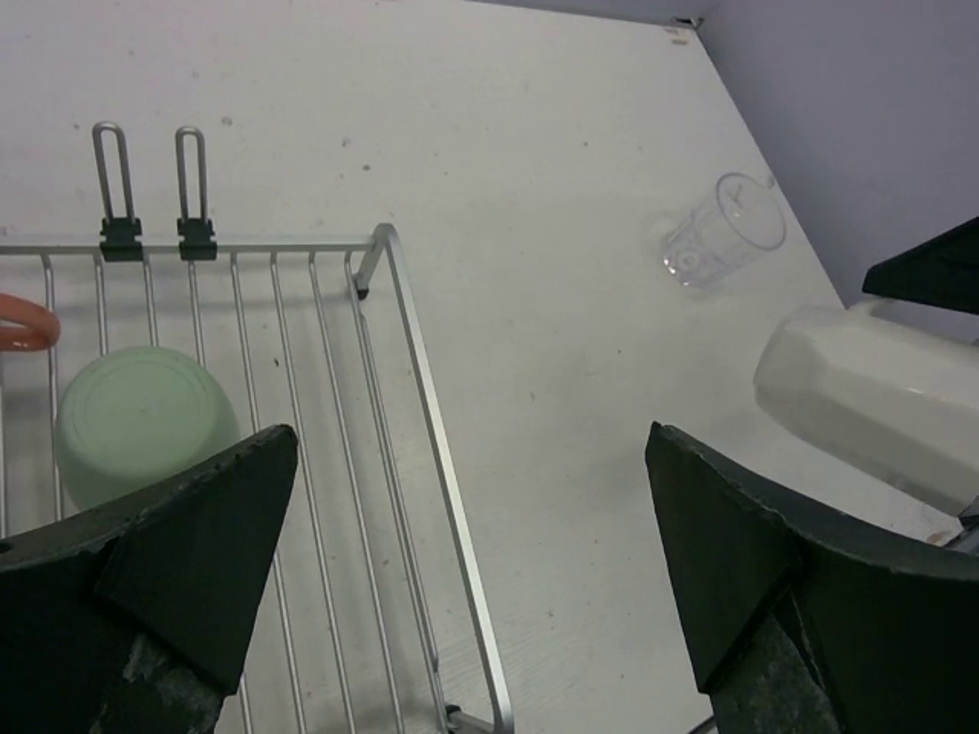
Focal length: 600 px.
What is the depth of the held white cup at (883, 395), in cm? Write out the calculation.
True span ≈ 7.2 cm
Edge pixels: (849, 464), (917, 331)
Apparent span = √((917 − 849)² + (464 − 331)²) = 149 px
Distance from the camera = focal length × true span ÷ apparent span = 600 × 7.2 ÷ 149 = 29.0 cm
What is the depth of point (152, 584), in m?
0.09
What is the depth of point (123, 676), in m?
0.08
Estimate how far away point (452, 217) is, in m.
0.51
